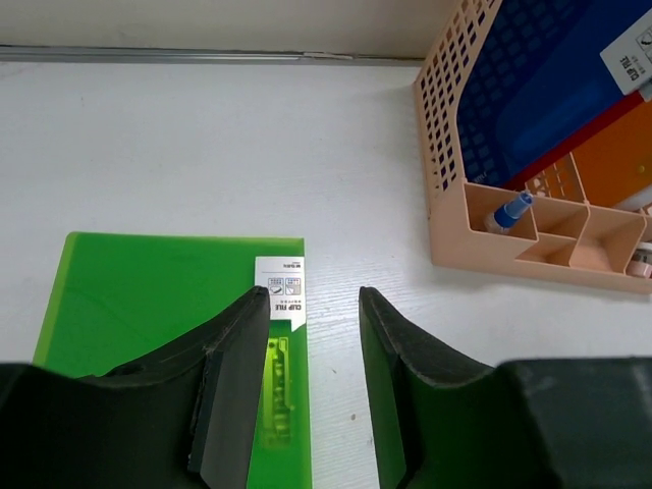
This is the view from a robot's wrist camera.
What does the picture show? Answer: A black gripper is over a white surface with a green clip file lying on it, next to a peach-coloured plastic organizer holding a blue file and other items.
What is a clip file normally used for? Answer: It is used to hold and organize loose papers.
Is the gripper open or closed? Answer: It is open.
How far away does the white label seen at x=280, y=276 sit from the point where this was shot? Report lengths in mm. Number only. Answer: 435
